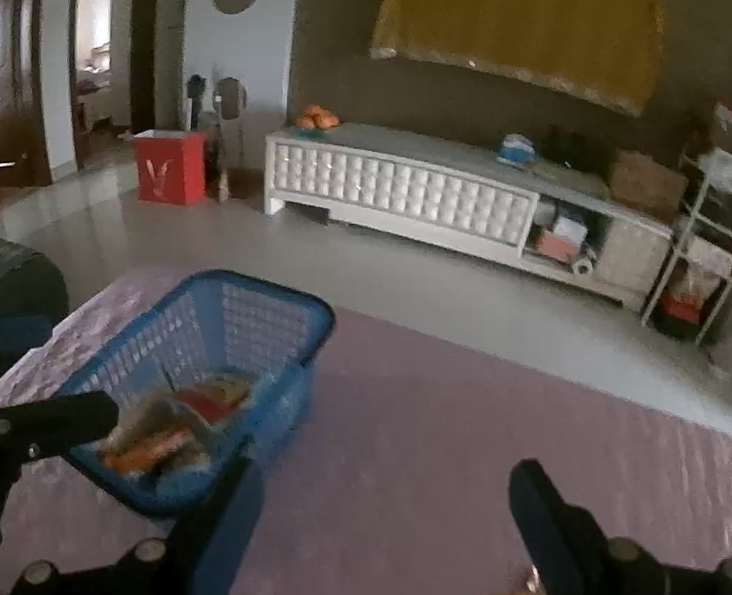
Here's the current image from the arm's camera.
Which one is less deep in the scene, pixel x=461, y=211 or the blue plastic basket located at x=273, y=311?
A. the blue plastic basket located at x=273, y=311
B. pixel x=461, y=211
A
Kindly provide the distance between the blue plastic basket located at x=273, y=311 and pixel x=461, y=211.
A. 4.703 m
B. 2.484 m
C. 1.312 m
C
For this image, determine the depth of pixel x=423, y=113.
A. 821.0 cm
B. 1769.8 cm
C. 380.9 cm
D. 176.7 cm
D
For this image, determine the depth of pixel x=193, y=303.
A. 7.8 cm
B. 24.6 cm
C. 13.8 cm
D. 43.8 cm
D
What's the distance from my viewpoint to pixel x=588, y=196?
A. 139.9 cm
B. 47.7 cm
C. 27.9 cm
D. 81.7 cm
A
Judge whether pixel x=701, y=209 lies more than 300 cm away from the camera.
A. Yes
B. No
B
